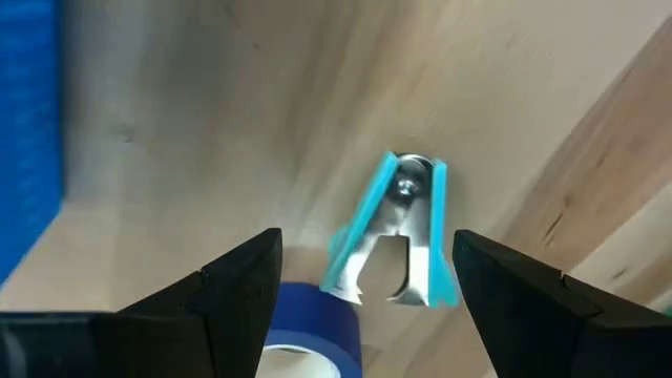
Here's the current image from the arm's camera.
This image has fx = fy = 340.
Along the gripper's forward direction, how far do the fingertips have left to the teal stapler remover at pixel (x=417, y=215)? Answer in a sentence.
The axial distance from the jaws to the teal stapler remover at pixel (x=417, y=215) is 0.014 m.
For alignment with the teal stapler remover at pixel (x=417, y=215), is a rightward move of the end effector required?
yep
